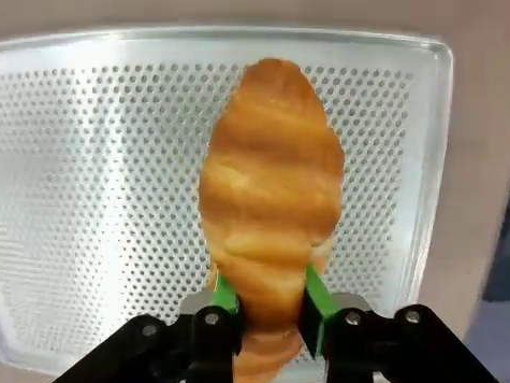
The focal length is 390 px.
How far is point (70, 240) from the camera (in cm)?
28.2
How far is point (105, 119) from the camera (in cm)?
25.8
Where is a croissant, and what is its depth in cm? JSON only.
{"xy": [272, 170], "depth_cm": 11.5}
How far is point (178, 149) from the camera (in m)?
0.27
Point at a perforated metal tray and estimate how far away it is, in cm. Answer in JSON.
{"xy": [72, 137], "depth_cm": 25.9}
